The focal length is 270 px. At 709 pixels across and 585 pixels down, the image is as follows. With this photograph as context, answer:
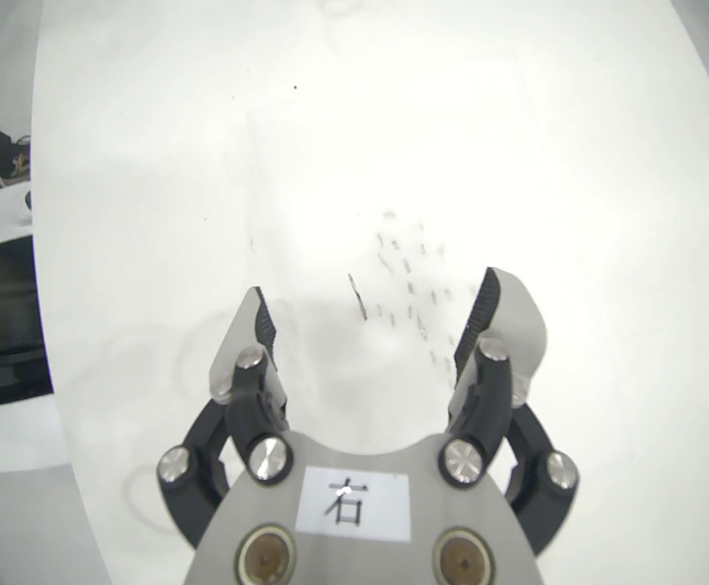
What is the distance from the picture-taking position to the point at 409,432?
0.160m

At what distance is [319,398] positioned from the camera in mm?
161

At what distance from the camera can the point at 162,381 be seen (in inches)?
6.31

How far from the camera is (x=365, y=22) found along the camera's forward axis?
0.601 ft

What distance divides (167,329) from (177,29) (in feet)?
0.736

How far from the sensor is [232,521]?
4.8 centimetres

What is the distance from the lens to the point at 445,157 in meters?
0.175

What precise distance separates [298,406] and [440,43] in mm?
267

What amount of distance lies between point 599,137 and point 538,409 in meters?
0.195

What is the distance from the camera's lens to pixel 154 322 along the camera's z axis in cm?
16.3

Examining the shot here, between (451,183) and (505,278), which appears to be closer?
(505,278)

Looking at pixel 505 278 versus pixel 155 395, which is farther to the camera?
pixel 155 395

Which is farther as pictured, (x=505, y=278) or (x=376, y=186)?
(x=376, y=186)

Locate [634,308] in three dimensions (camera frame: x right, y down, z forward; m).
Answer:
(0.187, 0.020, 0.171)

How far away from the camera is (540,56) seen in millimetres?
185

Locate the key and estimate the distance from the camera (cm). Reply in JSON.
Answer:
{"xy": [358, 295], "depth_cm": 16.5}

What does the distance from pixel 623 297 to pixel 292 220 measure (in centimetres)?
22.6

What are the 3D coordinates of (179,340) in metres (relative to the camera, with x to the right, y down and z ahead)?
(-0.114, 0.039, 0.162)
